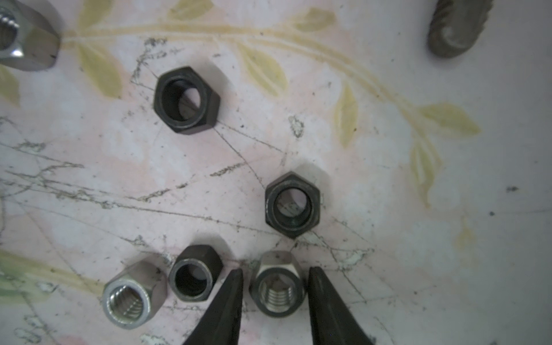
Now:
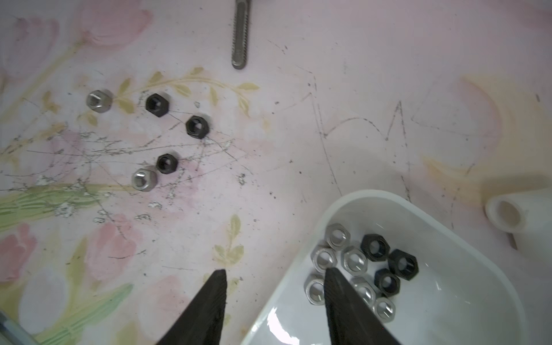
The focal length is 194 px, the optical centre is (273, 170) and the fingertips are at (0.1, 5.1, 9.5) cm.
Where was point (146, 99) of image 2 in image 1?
[158, 68]
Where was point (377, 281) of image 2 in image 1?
out of view
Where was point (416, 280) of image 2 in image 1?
out of view
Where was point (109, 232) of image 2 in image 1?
out of view
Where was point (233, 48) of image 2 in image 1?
out of view
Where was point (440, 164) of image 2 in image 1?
out of view
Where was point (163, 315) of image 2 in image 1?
out of view
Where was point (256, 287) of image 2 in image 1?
out of view
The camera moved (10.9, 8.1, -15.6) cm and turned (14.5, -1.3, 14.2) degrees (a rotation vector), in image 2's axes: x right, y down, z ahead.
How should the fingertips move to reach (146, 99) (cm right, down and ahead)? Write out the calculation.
Same point in image 1: (158, 68)
Lens distortion: small
Without the rotation = (158, 68) rotated by (-14.5, 1.3, -14.2) degrees = (158, 152)
Shift in y = 152 - 99 = 53 px
Pixels from centre = 152 - 170 = -18 px
Depth = (focal length * move down - pixels from centre * move ahead) / shift = (194 * 8.1 - (-18) * (-15.6)) / 53 = (1571.4 - 280.8) / 53 = 1290.6 / 53 = 24.4 cm
Right of the camera: about -16.0 cm
Down from the camera: about -8.3 cm
Offset = (right, down, depth) - fingertips = (-16.0, -8.3, 24.4) - (0.1, 5.1, 9.5) = (-16.1, -13.4, 14.9) cm
If I closed now, would that point be between the fingertips? no
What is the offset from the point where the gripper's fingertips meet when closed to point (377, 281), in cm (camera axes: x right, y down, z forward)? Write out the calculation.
Same point in image 1: out of view, so can't triangulate
Depth: about 19.8 cm
Right of the camera: about 10.7 cm
Down from the camera: about 10.6 cm
Offset = (right, down, depth) - fingertips = (10.7, 10.6, 19.8) - (0.1, 5.1, 9.5) = (10.6, 5.5, 10.3) cm
If I closed now, would that point be between the fingertips? no
